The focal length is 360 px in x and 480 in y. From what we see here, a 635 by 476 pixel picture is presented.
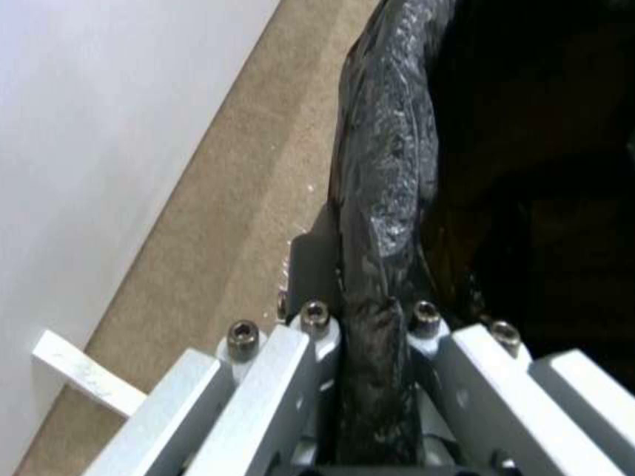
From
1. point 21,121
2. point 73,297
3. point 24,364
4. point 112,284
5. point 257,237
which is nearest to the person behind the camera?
point 21,121

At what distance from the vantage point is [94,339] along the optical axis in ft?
1.664

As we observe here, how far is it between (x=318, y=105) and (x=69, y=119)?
478mm

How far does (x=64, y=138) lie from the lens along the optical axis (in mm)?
358

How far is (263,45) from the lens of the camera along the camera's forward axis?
800mm

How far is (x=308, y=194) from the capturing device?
2.143ft

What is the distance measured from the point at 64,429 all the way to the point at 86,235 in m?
0.193

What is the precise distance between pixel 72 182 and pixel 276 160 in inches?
13.95

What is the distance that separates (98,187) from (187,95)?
196 mm

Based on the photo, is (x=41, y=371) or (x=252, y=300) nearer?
(x=41, y=371)

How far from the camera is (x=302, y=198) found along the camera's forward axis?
649mm

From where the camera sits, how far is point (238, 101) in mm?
724

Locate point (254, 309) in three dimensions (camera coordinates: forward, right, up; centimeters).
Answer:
(55.5, -9.7, -8.2)

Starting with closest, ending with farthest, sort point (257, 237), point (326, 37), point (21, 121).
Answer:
1. point (21, 121)
2. point (257, 237)
3. point (326, 37)

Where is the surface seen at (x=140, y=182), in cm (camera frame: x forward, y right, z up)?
(50.5, -24.9, 5.9)

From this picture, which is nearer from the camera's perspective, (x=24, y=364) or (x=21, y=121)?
(x=21, y=121)

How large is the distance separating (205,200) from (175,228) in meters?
0.062

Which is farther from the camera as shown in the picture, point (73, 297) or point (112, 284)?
point (112, 284)

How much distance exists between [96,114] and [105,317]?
0.783ft

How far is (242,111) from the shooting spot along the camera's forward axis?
0.715 metres

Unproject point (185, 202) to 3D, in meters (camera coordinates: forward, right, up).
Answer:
(0.616, -0.227, 0.045)

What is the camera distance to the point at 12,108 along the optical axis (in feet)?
0.984

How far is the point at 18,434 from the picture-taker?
40.3 centimetres
